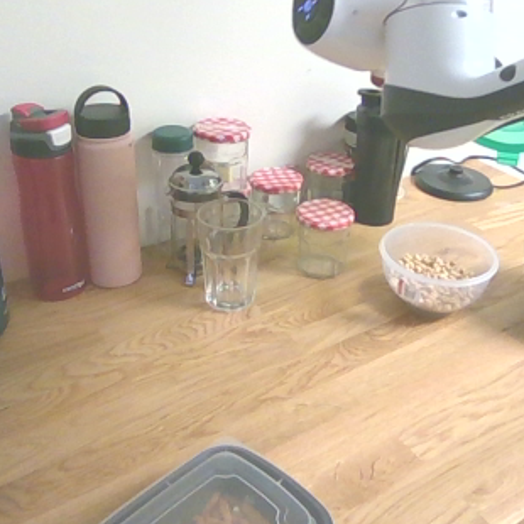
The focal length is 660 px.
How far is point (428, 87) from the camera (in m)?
0.557
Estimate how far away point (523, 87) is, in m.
0.503
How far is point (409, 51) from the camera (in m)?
0.568
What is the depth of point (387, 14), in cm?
58.7
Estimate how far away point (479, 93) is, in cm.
53.3
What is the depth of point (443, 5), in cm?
55.7
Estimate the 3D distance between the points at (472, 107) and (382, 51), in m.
0.136
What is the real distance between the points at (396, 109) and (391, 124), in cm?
2.2
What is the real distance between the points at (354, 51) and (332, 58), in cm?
2.5
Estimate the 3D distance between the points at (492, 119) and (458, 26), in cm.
8.4
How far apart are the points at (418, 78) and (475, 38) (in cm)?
6.0
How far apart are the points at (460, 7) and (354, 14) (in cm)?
9.2
